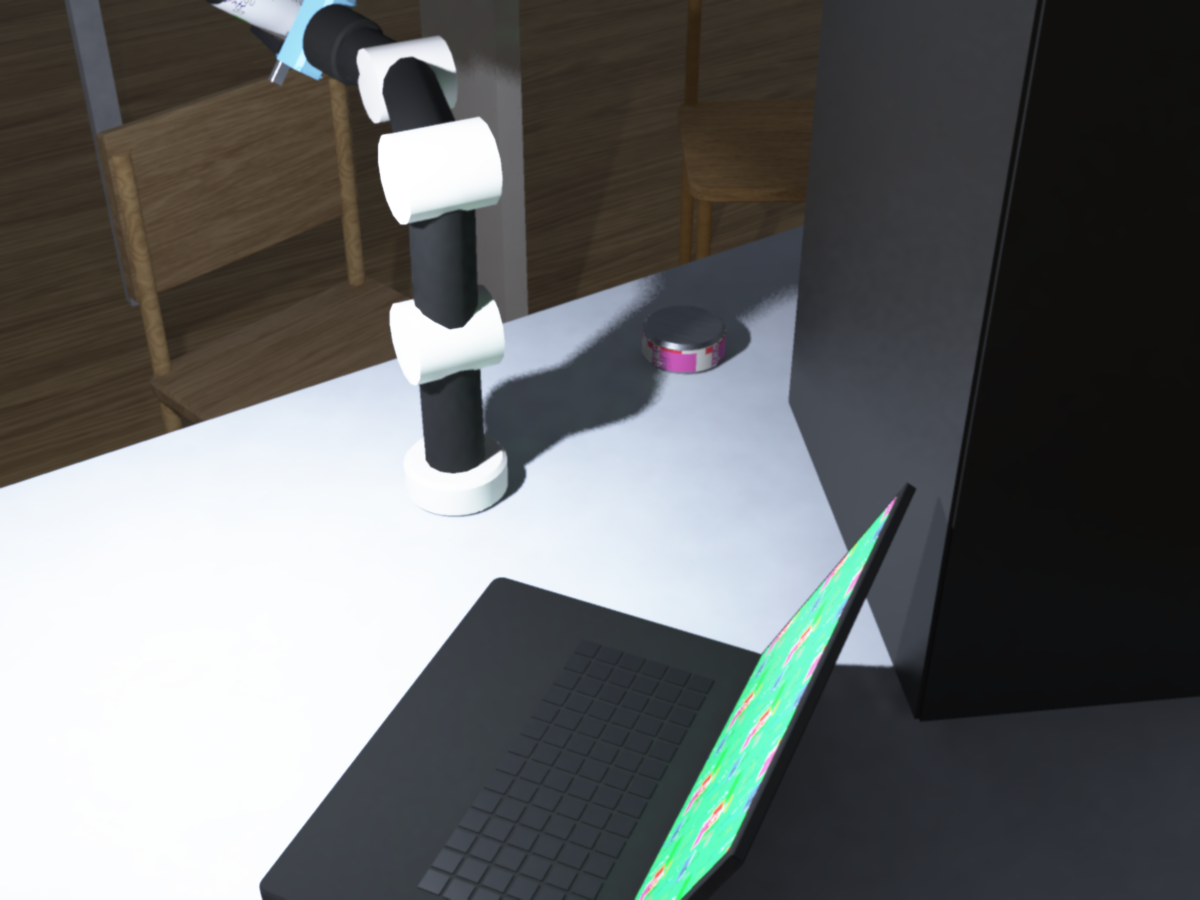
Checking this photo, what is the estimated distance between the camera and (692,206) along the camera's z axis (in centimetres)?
330.4

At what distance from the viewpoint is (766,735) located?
0.930m

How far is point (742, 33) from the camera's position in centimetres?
475.7

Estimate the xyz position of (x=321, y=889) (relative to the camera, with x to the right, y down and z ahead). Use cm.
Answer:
(-18.5, 29.2, 102.0)

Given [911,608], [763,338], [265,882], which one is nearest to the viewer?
[265,882]

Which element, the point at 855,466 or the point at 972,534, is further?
the point at 855,466

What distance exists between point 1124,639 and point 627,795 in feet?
1.266

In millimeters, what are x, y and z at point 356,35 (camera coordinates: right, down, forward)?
(-234, -399, 1480)

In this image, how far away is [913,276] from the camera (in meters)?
1.089

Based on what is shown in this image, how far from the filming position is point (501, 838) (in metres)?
1.054

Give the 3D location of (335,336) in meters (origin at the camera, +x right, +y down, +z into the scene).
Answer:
(-0.418, -0.179, 2.429)

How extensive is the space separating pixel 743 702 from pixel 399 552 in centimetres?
35.7

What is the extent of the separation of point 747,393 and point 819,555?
254mm

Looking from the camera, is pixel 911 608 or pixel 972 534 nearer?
pixel 972 534

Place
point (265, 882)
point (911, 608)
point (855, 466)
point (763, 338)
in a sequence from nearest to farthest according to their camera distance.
point (265, 882) < point (911, 608) < point (855, 466) < point (763, 338)

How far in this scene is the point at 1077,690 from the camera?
3.812 feet

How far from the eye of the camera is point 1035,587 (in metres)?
1.094

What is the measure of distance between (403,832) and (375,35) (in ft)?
2.584

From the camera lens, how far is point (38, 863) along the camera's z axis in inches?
41.41

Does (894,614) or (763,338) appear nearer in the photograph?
(894,614)

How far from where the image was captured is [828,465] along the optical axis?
1.370 meters

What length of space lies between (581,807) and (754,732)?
0.531 ft

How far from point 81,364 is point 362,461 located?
1990 mm
